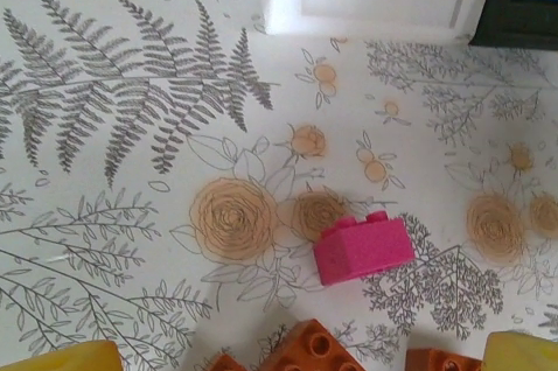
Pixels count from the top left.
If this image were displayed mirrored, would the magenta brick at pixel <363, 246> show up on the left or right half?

left

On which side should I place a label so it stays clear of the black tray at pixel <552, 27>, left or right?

left

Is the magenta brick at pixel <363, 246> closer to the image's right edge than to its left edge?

yes

